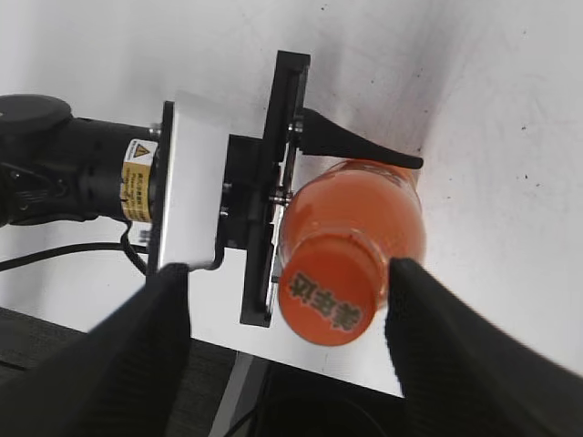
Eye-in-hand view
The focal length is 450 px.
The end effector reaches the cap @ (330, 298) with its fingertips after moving 0.011 metres right, 0.003 metres down and 0.002 metres forward.
